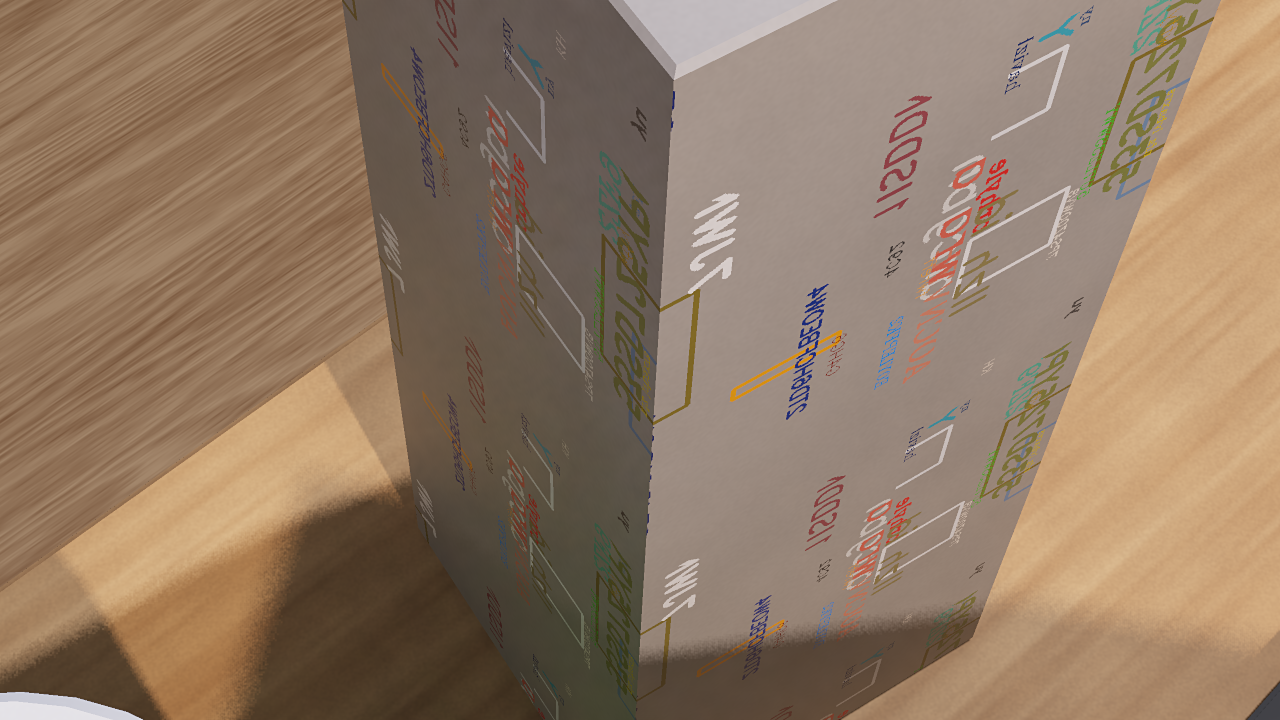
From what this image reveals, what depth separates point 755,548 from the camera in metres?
0.291

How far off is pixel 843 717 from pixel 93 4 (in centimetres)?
98.4

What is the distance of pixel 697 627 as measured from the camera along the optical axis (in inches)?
11.91

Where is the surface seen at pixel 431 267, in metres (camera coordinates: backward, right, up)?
(-0.298, -0.030, 0.013)

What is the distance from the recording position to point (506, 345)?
282mm

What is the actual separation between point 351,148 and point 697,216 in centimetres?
101.5

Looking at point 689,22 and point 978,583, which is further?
point 978,583

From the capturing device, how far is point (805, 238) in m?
0.227

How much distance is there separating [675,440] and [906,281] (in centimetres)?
3.4

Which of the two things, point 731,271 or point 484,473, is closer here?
point 731,271

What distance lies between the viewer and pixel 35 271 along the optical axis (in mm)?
1156

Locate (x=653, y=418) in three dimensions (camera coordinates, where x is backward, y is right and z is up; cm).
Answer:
(-24.0, 0.2, -0.7)

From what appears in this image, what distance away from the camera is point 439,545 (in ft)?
1.285

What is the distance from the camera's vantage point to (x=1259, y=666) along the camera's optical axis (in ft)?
1.287

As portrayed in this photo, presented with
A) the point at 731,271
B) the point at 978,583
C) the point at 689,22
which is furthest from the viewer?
the point at 978,583

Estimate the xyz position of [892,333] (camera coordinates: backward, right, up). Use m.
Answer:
(-0.261, 0.031, 0.003)

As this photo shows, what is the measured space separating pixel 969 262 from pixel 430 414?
0.117m

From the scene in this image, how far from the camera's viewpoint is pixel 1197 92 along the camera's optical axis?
46.3 cm

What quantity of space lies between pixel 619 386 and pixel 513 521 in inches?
3.41

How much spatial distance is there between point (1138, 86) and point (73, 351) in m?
0.956

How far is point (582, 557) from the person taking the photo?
300mm

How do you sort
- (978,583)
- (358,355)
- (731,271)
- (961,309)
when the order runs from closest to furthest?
(731,271) < (961,309) < (978,583) < (358,355)
